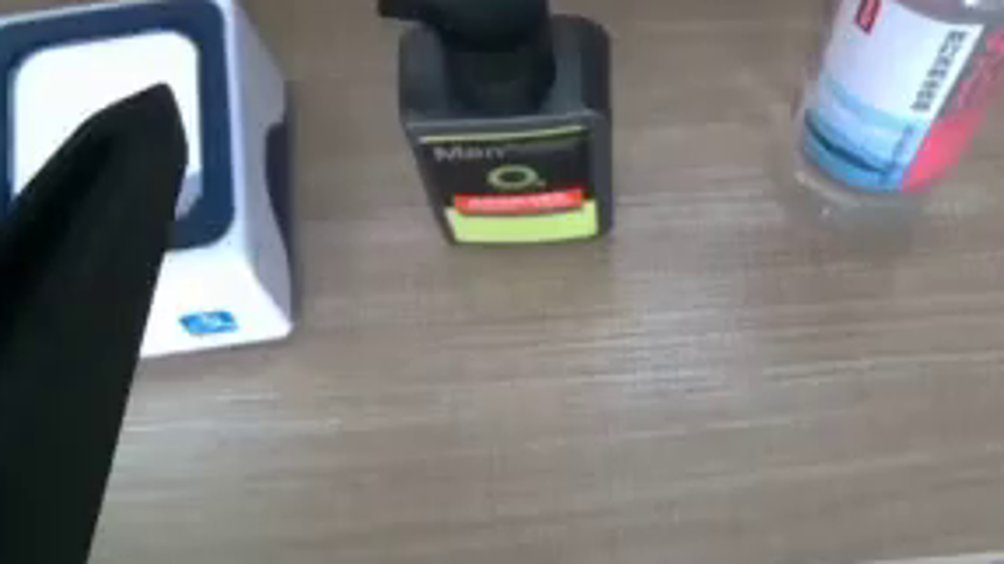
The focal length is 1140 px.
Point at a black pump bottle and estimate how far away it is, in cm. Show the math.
Pixel: (505, 127)
Endpoints: (400, 113), (609, 92)
Apparent size = sqrt((609 - 400)^2 + (113 - 92)^2) = 210 px
Actual size: about 6.3 cm
Depth = focal length * actual size / apparent size = 1140 * 6.3 / 210 = 34.2 cm
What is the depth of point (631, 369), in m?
0.41
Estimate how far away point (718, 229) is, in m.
0.43
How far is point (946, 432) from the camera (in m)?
0.39
